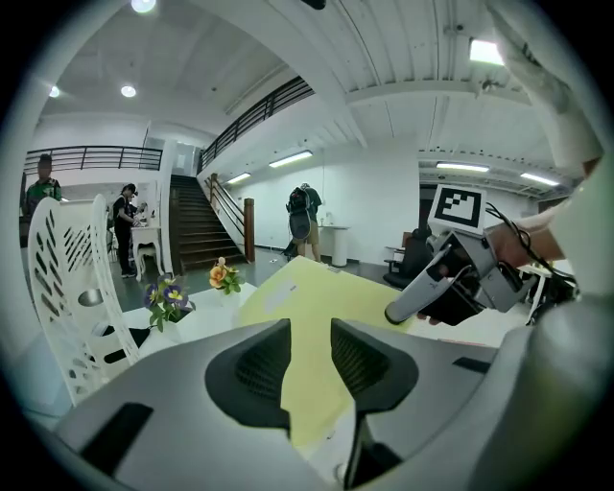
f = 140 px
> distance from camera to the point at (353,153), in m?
It's about 2.651 m away.
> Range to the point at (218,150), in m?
3.574 m from the camera.
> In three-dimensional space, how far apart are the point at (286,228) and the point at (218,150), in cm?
They're about 338.5 cm apart.
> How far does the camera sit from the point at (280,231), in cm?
Somewhere near 387.7 cm.
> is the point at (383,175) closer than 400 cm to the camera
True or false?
true
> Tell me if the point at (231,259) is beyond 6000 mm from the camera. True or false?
false
